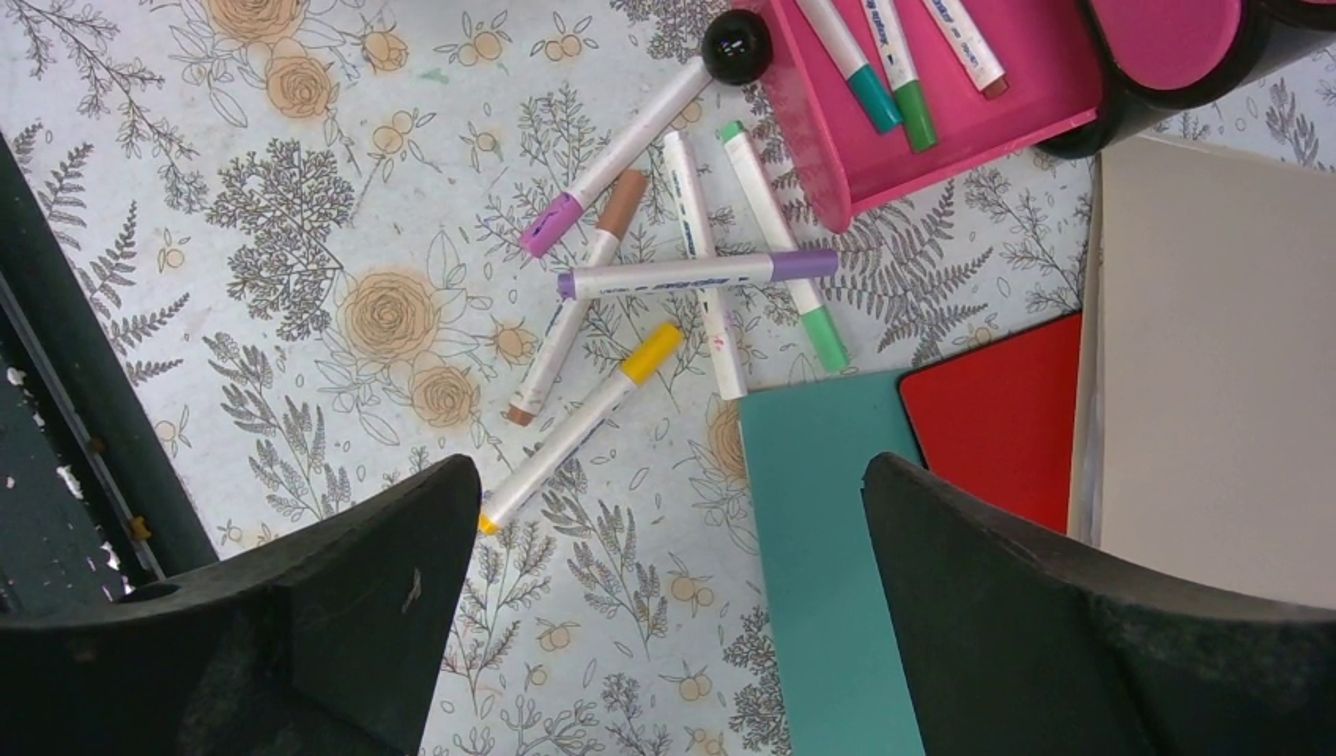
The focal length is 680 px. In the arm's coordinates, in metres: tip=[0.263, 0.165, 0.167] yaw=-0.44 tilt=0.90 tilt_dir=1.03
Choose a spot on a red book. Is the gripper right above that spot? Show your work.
Red book: pixel (990, 400)
Spot straight below the gripper: (630, 431)
Error right in the image ≈ 0.171 m
Error up in the image ≈ 0.013 m
Image right, in the arm's axes = (cos(yaw), sin(yaw)) = (cos(-0.44), sin(-0.44)) = (0.905, -0.426)
Image up, in the arm's axes = (-sin(yaw), cos(yaw)) = (0.426, 0.905)
Move = error right · image right + error up · image up = 0.171 · (0.905, -0.426) + 0.013 · (0.426, 0.905) = (0.160, -0.061) m
Target = tip + move = (0.263, 0.165) + (0.160, -0.061) = (0.423, 0.104) m
Length of the move = √(0.160² + (-0.061)²) = 0.171 m
Lined up (within 0.02 m)? 0.171 ≥ 0.02, so no
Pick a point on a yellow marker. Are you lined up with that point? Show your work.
Yellow marker: pixel (656, 350)
Spot straight below the gripper: (630, 431)
Error right in the image ≈ 0.011 m
Error up in the image ≈ 0.036 m
Image right, in the arm's axes = (cos(yaw), sin(yaw)) = (cos(-0.44), sin(-0.44)) = (0.905, -0.426)
Image up, in the arm's axes = (-sin(yaw), cos(yaw)) = (0.426, 0.905)
Move = error right · image right + error up · image up = 0.011 · (0.905, -0.426) + 0.036 · (0.426, 0.905) = (0.025, 0.028) m
Target = tip + move = (0.263, 0.165) + (0.025, 0.028) = (0.288, 0.193) m
Length of the move = √(0.025² + 0.028²) = 0.038 m
Lined up (within 0.02 m)? 0.038 ≥ 0.02, so no
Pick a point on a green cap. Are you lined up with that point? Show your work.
Green cap: pixel (818, 323)
Spot straight below the gripper: (630, 431)
Error right in the image ≈ 0.085 m
Error up in the image ≈ 0.049 m
Image right, in the arm's axes = (cos(yaw), sin(yaw)) = (cos(-0.44), sin(-0.44)) = (0.905, -0.426)
Image up, in the arm's axes = (-sin(yaw), cos(yaw)) = (0.426, 0.905)
Move = error right · image right + error up · image up = 0.085 · (0.905, -0.426) + 0.049 · (0.426, 0.905) = (0.098, 0.008) m
Target = tip + move = (0.263, 0.165) + (0.098, 0.008) = (0.361, 0.173) m
Length of the move = √(0.098² + 0.008²) = 0.098 m
Lined up (within 0.02 m)? 0.098 ≥ 0.02, so no
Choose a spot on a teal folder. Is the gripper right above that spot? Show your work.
Teal folder: pixel (818, 426)
Spot straight below the gripper: (630, 431)
Error right in the image ≈ 0.088 m
Error up in the image ≈ 0.002 m
Image right, in the arm's axes = (cos(yaw), sin(yaw)) = (cos(-0.44), sin(-0.44)) = (0.905, -0.426)
Image up, in the arm's axes = (-sin(yaw), cos(yaw)) = (0.426, 0.905)
Move = error right · image right + error up · image up = 0.088 · (0.905, -0.426) + 0.002 · (0.426, 0.905) = (0.080, -0.036) m
Target = tip + move = (0.263, 0.165) + (0.080, -0.036) = (0.343, 0.129) m
Length of the move = √(0.080² + (-0.036)²) = 0.088 m
Lined up (within 0.02 m)? 0.088 ≥ 0.02, so no
